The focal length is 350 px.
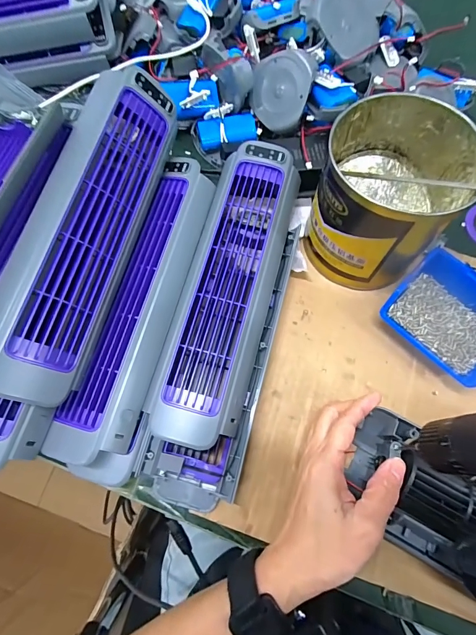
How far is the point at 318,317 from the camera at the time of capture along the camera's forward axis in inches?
14.10

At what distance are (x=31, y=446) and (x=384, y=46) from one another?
56.0 centimetres

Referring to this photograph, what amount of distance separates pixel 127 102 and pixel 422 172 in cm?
28.3

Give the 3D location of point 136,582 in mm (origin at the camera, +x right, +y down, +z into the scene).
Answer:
(-145, 376, 498)

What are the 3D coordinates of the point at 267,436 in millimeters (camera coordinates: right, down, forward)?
(28, 111, 327)

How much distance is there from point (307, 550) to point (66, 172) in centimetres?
34.1

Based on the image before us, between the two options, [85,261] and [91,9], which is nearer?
[85,261]

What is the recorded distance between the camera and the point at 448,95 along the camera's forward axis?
0.403 meters

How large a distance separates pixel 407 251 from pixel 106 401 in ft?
0.974

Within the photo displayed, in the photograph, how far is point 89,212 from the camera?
0.286 m

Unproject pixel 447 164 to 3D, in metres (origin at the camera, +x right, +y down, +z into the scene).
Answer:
(0.188, -0.137, 0.312)

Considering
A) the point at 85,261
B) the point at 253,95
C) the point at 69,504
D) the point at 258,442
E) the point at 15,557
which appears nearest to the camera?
the point at 85,261

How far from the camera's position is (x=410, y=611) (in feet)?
0.939

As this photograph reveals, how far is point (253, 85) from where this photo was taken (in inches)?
15.63

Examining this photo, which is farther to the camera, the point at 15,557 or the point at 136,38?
the point at 15,557

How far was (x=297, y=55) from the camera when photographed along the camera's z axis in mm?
373

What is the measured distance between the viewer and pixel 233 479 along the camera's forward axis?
0.953 feet

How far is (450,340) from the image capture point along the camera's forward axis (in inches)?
13.29

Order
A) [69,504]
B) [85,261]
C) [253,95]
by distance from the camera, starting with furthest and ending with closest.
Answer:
[69,504] → [253,95] → [85,261]

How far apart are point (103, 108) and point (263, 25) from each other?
229 millimetres

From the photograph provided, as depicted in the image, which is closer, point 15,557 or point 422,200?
point 422,200

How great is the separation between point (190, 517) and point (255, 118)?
0.429 metres

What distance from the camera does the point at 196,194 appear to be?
353 millimetres
